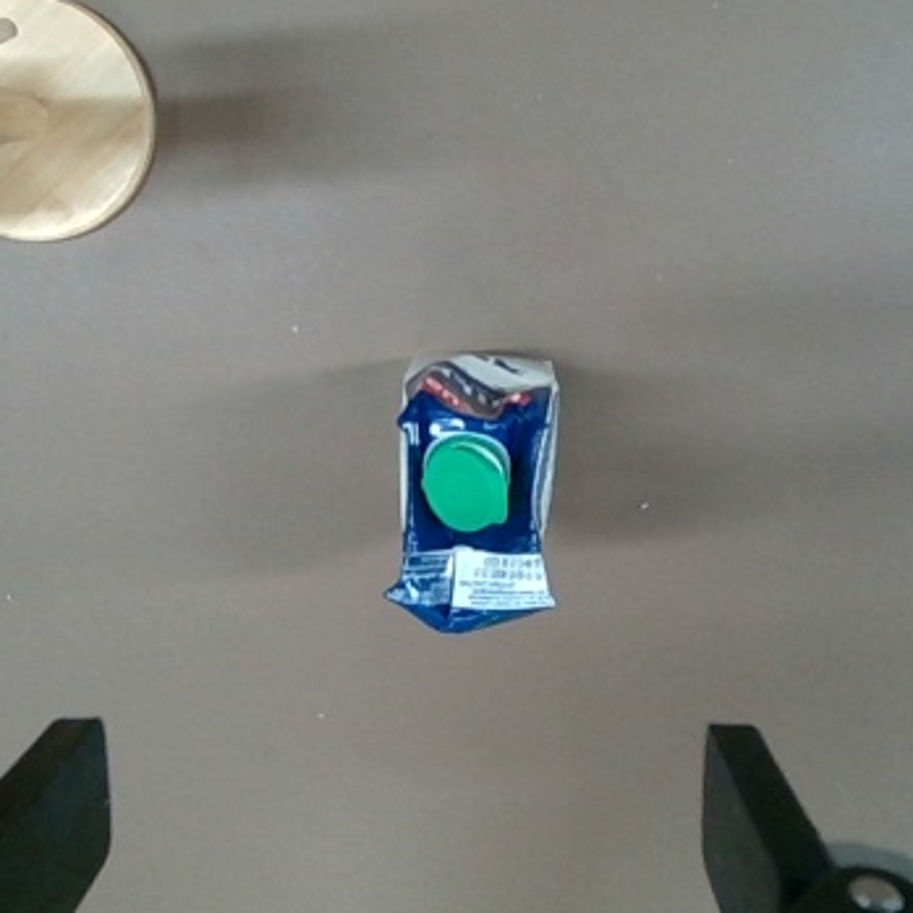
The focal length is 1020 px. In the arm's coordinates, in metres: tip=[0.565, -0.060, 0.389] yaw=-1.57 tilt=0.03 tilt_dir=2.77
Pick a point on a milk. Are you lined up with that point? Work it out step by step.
Milk: pixel (477, 487)
Going straight down, the gripper lands at: (446, 512)
Gap right in the picture ~ 0.011 m
Gap up in the picture ~ 0.010 m
Picture right, in the arm's axes = (cos(yaw), sin(yaw)) = (cos(-1.57), sin(-1.57)) = (0.001, -1.000)
Picture up, in the arm's axes = (-sin(yaw), cos(yaw)) = (1.000, 0.001)
Move = gap right * picture right + gap up * picture up = 0.011 * (0.001, -1.000) + 0.010 * (1.000, 0.001) = (0.010, -0.011) m
New position = tip + move = (0.565, -0.060) + (0.010, -0.011) = (0.575, -0.071) m
Distance to move = sqrt(0.010**2 + (-0.011)**2) = 0.015 m
Lined up (within 0.02 m)? 0.015 < 0.02, so yes
